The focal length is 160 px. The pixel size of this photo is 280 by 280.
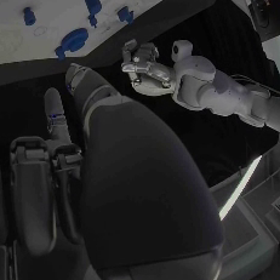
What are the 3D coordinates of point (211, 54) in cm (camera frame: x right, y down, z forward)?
(63.5, -56.0, 128.7)

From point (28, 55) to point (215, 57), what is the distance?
56.45 inches

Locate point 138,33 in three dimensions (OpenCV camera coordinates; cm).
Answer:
(0.7, -29.8, 53.3)

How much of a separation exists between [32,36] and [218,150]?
1426mm

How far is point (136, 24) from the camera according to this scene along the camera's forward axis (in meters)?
0.435

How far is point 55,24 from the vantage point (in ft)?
0.671

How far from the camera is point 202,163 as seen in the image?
1313mm

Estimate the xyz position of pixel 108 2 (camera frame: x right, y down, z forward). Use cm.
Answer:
(-4.5, -18.9, 23.9)

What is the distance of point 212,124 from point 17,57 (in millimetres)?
1325

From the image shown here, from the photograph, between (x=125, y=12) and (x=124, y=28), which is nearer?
(x=125, y=12)

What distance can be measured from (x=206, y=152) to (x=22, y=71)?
4.316ft

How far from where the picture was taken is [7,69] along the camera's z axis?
0.775ft

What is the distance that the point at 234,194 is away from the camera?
1.584m

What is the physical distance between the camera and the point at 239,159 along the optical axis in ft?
4.605

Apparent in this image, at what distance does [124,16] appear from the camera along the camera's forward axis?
0.281m

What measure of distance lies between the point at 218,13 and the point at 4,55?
1.584 meters

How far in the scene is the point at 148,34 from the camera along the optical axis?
1.989 feet

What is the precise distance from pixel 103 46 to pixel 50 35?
0.263 m

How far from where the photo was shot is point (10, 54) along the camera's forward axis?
195mm
